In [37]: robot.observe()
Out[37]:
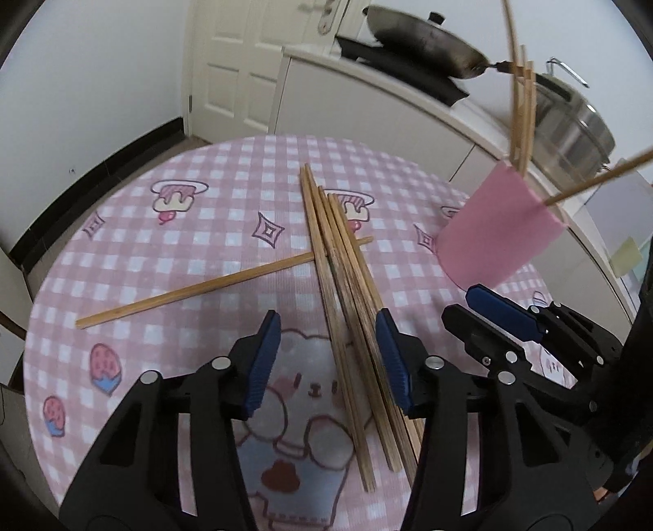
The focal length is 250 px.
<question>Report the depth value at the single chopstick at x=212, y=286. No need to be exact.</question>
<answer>6 inches</answer>
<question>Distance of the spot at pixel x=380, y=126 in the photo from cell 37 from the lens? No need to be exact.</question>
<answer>16 inches</answer>
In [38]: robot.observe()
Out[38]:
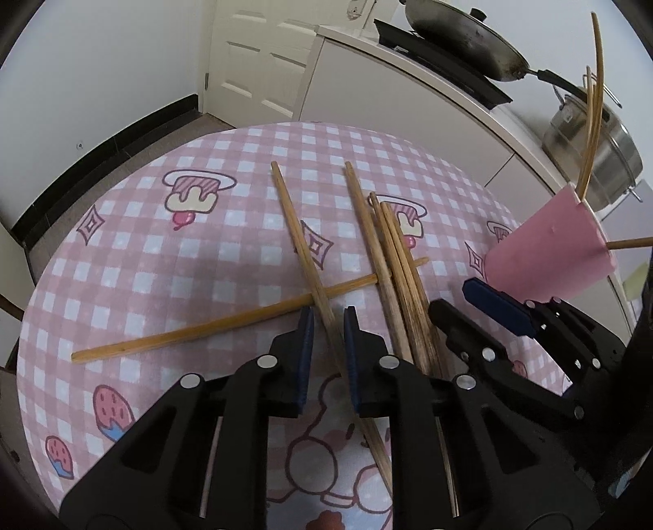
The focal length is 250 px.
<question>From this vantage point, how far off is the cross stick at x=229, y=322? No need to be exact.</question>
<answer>4 inches</answer>
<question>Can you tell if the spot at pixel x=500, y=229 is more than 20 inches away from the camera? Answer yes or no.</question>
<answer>No</answer>
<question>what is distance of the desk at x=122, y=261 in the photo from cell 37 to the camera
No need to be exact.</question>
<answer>5 inches</answer>
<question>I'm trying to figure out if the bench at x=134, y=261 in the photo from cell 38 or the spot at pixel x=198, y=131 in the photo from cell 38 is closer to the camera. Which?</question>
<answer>The bench at x=134, y=261 in the photo from cell 38</answer>
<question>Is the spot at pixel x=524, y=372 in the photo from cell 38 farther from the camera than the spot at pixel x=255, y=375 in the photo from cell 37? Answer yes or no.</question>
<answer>Yes</answer>
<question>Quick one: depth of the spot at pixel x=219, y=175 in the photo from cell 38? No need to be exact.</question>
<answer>6 inches</answer>
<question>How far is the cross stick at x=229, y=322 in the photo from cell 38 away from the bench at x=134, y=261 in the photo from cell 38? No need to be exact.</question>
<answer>3 inches</answer>
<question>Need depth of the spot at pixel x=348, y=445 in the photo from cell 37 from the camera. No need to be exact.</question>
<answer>4 inches</answer>
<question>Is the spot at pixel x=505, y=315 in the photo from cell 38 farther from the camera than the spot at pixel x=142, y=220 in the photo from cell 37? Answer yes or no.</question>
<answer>No</answer>
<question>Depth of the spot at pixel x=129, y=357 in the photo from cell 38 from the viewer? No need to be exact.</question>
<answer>3 inches</answer>
